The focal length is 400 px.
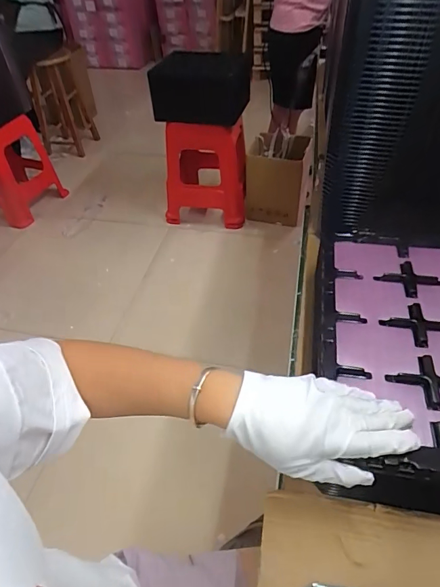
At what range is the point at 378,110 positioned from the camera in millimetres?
557

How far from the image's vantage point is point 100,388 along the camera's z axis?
1.297ft

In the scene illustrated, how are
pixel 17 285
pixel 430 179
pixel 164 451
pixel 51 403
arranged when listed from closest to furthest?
pixel 51 403 < pixel 430 179 < pixel 164 451 < pixel 17 285

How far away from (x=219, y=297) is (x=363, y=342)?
1350mm

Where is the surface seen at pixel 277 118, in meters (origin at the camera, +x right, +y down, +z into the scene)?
(0.243, -0.734, 1.692)

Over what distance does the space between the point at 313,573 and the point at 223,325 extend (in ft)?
4.704

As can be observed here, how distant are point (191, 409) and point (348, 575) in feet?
0.695

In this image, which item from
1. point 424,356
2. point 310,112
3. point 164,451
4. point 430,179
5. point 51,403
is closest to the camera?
point 51,403

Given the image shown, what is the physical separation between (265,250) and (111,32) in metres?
1.660

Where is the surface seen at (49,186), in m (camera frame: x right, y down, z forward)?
(-0.869, -0.542, 2.050)

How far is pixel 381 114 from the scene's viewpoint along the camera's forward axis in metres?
0.560

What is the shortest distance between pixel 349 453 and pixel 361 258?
11.62 inches

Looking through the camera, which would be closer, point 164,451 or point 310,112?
point 164,451

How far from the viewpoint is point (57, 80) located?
1919mm

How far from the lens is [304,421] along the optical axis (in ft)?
1.187

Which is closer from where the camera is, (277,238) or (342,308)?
(342,308)

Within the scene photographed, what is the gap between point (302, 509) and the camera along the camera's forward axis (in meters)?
0.417

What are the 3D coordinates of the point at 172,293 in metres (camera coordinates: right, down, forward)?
(-0.226, 0.002, 1.914)

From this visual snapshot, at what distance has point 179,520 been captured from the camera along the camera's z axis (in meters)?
1.081

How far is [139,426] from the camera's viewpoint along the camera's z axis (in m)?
1.186

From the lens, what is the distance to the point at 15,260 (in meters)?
1.977

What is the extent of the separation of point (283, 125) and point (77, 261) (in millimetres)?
1137
